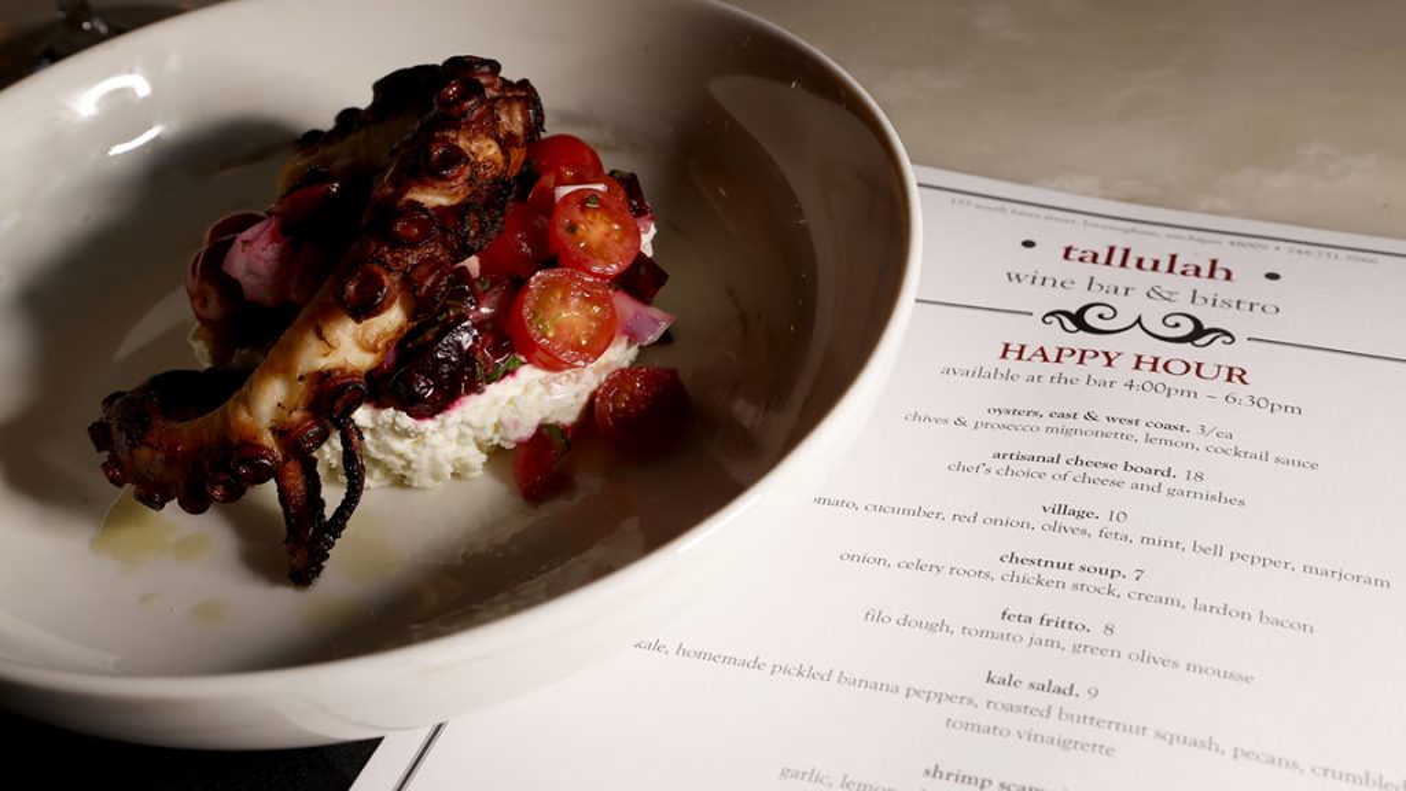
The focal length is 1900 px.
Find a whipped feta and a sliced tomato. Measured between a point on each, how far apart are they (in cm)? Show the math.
Whipped feta: pixel (470, 425), depth: about 40.1 cm
Sliced tomato: pixel (563, 319), depth: about 39.6 cm
Difference in the image plane: about 3.0 cm
Depth difference = 40.1 - 39.6 = 0.5 cm
Straight-line distance = sqrt(difference in the image plane^2 + depth difference^2) = sqrt(3.0^2 + 0.5^2) = 3.0 cm
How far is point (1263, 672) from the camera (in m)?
0.366
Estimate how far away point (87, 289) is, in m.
0.446
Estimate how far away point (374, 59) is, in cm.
47.7
